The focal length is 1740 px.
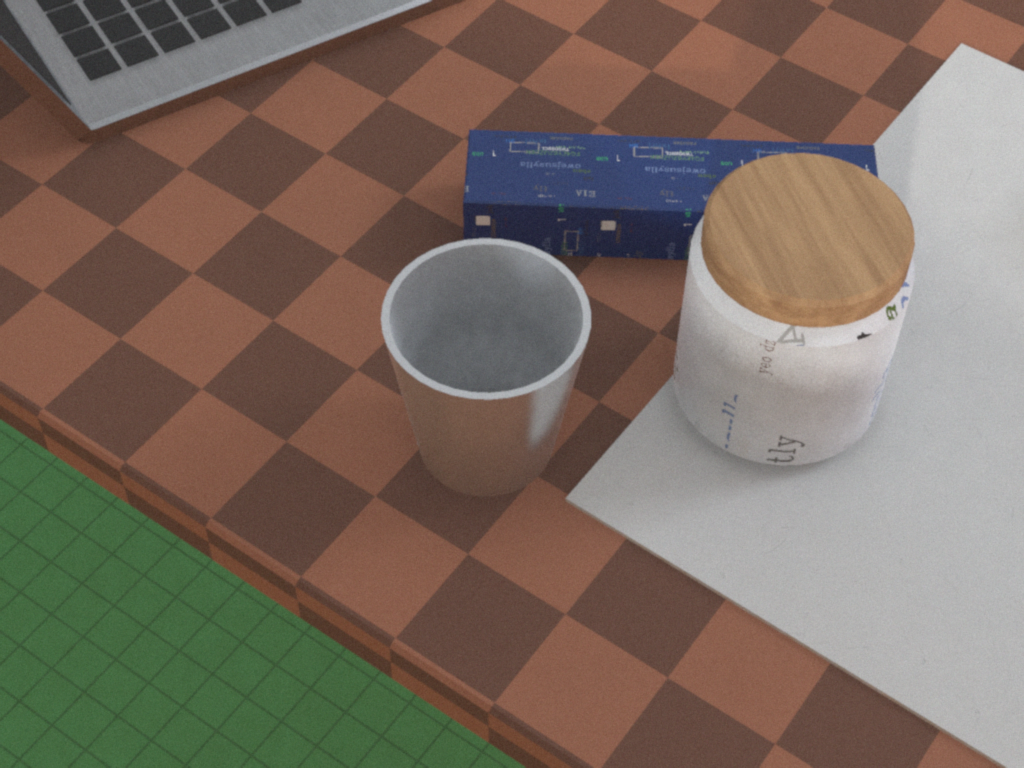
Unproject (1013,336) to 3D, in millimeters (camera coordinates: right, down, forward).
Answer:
(213, -20, 740)

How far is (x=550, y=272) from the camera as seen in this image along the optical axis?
0.663 meters

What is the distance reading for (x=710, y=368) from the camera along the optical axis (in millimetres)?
667

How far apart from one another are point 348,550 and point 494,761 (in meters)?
0.940

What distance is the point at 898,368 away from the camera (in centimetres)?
72.9

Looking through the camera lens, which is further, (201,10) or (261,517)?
(201,10)

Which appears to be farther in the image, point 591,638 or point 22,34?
point 22,34

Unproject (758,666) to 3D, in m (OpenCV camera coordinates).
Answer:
(0.091, 0.105, 0.644)

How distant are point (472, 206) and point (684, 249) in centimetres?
9.5

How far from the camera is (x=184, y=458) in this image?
2.292 feet

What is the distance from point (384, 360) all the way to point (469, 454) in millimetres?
89

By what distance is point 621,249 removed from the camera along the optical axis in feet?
2.493

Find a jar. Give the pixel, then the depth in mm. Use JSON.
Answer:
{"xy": [792, 307], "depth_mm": 621}

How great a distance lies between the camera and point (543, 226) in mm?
751

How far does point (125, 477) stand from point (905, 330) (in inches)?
13.03

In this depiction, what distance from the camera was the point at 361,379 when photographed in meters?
0.724

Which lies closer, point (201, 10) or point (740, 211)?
point (740, 211)

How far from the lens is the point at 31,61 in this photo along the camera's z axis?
0.772 meters
